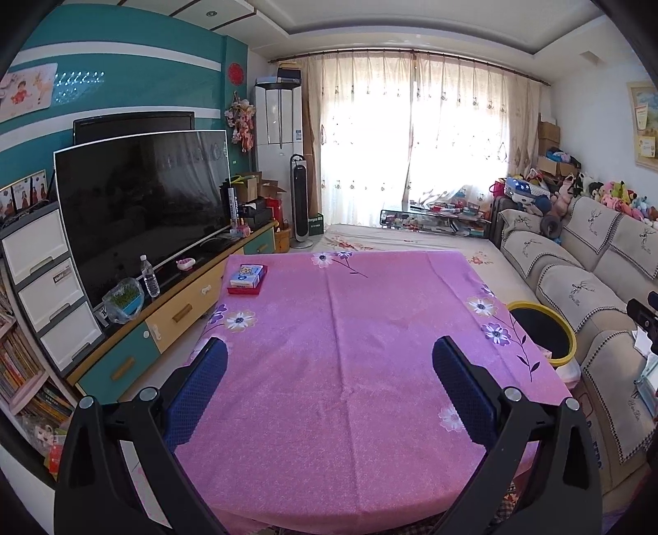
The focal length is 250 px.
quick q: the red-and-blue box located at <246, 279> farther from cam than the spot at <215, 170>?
No.
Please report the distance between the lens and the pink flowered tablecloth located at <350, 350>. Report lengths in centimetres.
37.7 centimetres.
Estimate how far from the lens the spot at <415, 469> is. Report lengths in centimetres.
19.8 centimetres.
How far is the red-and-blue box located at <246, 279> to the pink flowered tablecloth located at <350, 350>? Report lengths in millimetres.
273 millimetres.
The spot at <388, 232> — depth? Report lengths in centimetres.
255.8 centimetres.
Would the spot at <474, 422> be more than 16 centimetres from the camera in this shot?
No.
